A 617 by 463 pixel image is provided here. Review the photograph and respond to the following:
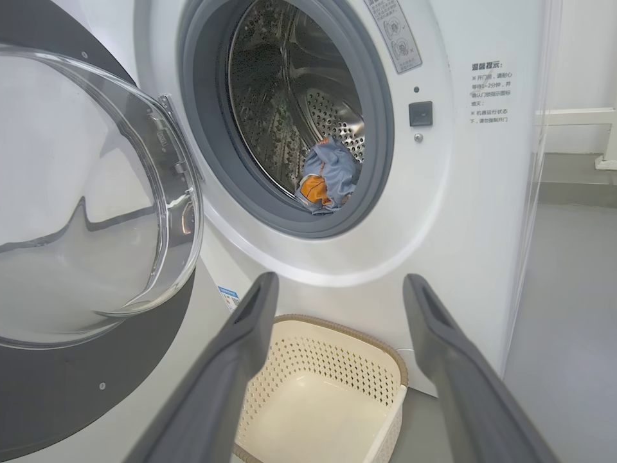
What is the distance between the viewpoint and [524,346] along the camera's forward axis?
54.6cm

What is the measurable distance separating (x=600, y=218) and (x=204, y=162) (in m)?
1.017

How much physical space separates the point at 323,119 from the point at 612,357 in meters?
0.763

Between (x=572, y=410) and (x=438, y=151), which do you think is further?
(x=572, y=410)

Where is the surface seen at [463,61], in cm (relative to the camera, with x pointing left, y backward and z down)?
(-12.0, -24.7, -13.3)

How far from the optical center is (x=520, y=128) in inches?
9.66

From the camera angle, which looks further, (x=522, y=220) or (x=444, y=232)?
(x=444, y=232)

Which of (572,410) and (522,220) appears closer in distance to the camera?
(522,220)

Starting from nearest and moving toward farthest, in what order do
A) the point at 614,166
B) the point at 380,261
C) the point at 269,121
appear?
the point at 380,261 < the point at 269,121 < the point at 614,166

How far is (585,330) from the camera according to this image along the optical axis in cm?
54.0

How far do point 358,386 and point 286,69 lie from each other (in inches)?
27.63

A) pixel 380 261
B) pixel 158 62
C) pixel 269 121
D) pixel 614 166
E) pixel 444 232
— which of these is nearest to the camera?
pixel 444 232

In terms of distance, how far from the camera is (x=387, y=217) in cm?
38.4

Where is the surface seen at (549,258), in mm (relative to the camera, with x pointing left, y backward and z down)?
(-590, -730, 65)

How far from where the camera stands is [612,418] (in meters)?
0.404

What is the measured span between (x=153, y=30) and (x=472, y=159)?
448mm

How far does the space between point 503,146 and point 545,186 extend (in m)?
0.872

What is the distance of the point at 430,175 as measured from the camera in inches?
12.73

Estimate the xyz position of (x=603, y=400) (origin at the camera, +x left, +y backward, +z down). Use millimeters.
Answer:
(-460, -429, 263)

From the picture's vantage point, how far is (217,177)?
0.542 metres

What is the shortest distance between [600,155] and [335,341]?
105.8 centimetres

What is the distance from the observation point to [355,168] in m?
0.442

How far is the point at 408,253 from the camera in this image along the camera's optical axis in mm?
371
